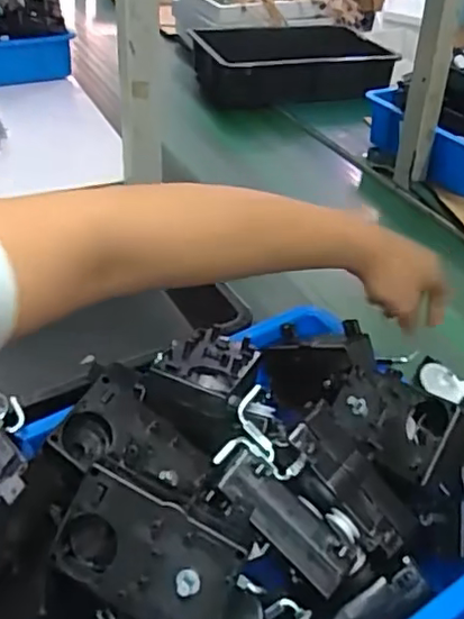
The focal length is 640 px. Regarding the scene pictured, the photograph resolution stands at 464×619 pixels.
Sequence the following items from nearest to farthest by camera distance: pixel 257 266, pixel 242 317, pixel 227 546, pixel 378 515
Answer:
pixel 227 546 < pixel 378 515 < pixel 257 266 < pixel 242 317

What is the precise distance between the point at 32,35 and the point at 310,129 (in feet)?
1.97

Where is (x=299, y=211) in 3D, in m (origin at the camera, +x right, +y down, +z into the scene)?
(0.052, -0.078, 0.485)

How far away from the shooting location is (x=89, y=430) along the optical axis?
46.9 cm

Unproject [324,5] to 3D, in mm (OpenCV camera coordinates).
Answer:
(235, -779, 1527)

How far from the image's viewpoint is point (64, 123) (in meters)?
1.38

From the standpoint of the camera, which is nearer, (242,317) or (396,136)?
(242,317)

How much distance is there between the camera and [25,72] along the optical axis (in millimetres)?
1334

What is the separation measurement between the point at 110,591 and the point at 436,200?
0.78 meters

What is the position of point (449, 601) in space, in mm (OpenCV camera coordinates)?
(133, 172, 415)

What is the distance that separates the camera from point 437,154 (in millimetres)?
978

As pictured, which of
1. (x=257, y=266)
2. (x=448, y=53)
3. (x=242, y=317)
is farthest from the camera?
(x=448, y=53)

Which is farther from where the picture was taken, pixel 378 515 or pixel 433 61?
pixel 433 61

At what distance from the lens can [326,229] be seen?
1.612ft

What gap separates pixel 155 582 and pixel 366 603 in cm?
14.5

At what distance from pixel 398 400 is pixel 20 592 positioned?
26.0cm

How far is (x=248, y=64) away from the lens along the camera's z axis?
1.26m

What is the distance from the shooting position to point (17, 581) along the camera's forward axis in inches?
15.45

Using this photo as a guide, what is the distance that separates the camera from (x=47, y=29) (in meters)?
1.28

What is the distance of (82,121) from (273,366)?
0.99 metres

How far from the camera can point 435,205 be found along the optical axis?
0.98m

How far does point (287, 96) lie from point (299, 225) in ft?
3.30

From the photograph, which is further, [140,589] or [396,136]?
[396,136]
